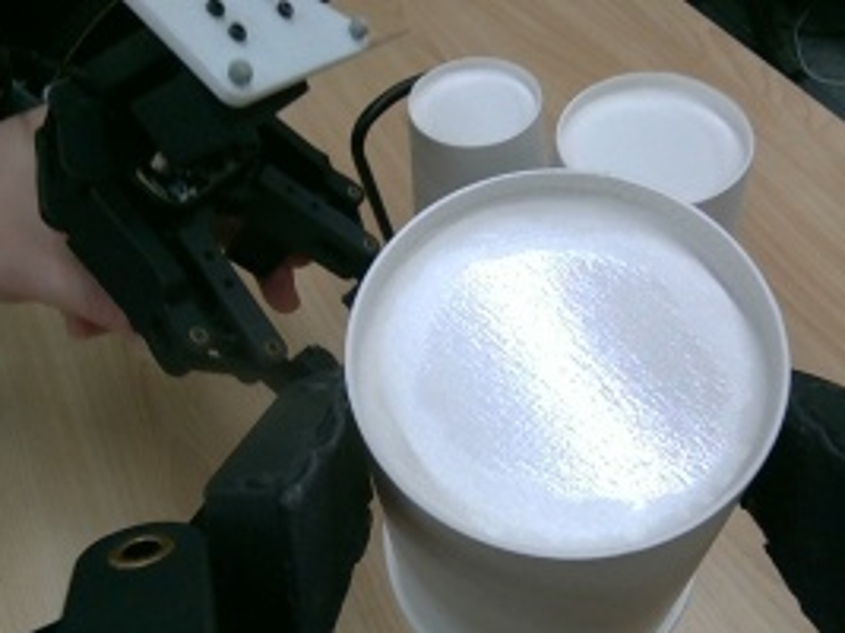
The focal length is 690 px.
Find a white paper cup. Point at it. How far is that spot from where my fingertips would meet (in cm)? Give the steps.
Where the fingertips would meet: at (556, 419), depth: about 11.2 cm
White paper cup: at (564, 349), depth: about 8.9 cm
Forward = object depth - fingertip depth = 8.9 - 11.2 = -2.3 cm
Right of the fingertips: about -0.1 cm
Down from the fingertips: about -1.0 cm
Distance = sqrt(forward^2 + right^2 + down^2) = sqrt((-2.3)^2 + (-0.1)^2 + (-1.0)^2) = 2.5 cm
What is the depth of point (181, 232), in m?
0.20
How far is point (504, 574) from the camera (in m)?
0.08
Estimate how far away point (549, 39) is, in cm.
52.9
